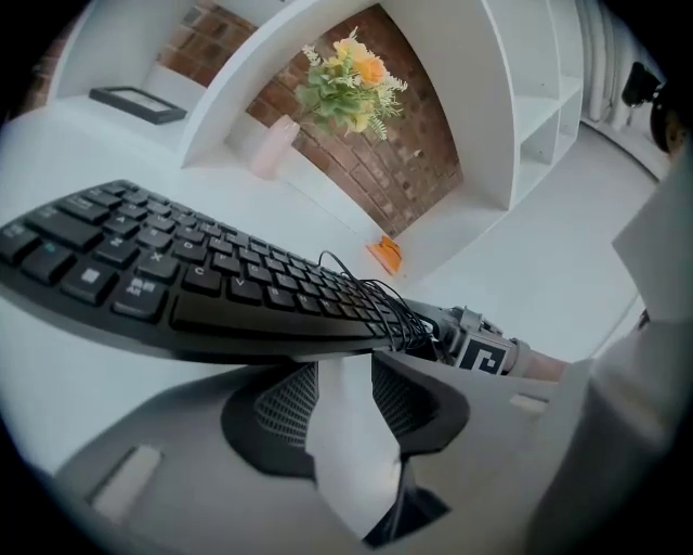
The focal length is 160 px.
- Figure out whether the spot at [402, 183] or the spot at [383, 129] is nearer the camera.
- the spot at [383, 129]
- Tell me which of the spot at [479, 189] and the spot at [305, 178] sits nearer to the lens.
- the spot at [305, 178]
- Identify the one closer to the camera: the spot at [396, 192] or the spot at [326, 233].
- the spot at [326, 233]
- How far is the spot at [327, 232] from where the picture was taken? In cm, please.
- approx. 37.8 cm
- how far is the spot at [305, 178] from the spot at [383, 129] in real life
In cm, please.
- approx. 22.9 cm
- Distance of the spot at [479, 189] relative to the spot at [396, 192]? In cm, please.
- approx. 34.7 cm
